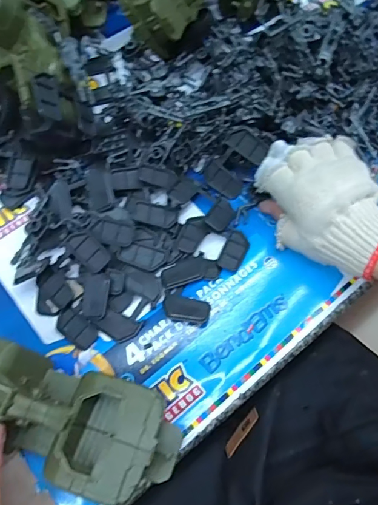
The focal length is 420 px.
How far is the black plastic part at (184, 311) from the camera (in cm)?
38.6
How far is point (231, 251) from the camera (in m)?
0.42
